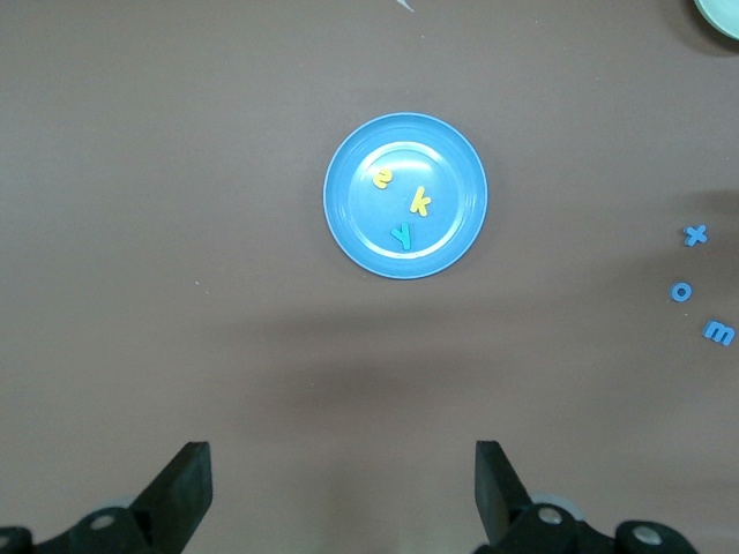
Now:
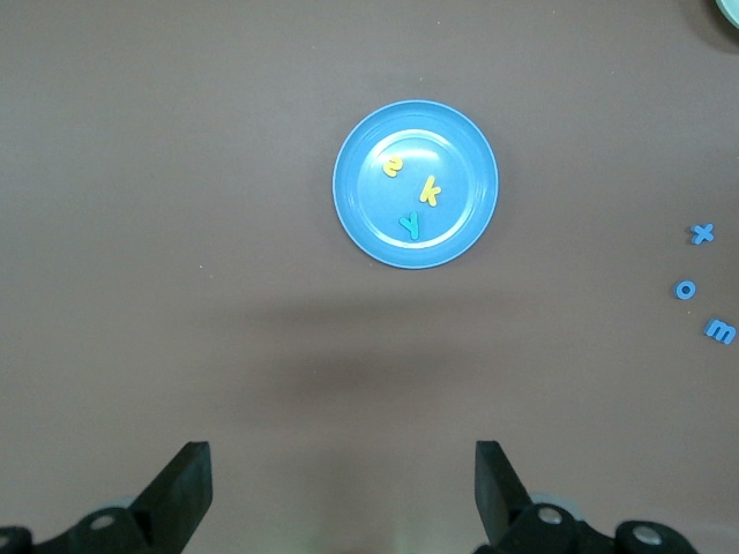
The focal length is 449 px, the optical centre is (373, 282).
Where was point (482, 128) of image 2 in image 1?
[469, 138]
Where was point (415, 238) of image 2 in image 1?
[406, 248]
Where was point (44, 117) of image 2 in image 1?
[41, 141]
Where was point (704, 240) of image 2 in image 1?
[698, 242]
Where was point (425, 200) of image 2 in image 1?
[415, 210]
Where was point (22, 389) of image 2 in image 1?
[24, 409]
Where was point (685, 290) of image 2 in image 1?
[680, 292]
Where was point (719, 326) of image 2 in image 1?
[718, 327]
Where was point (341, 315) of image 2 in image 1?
[336, 327]
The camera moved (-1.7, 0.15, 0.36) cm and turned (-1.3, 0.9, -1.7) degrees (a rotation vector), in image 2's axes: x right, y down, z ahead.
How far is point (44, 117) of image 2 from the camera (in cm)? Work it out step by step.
Same point in image 1: (41, 141)
Lens distortion: small
Corrected for the turn = (41, 141) rotated by (1.3, -0.9, 1.7) degrees = (32, 118)
Disparity in x = 32 - 44 = -12 px
Pixels from centre = 32 - 373 = -341 px
Depth = (focal length · move right - pixels from centre · move ahead) / disparity = (449 · (-1.7) - (-341) · 0.36) / (-12) = (-763.3 - (-122.76)) / (-12) = -640.54 / (-12) = 53.4 cm
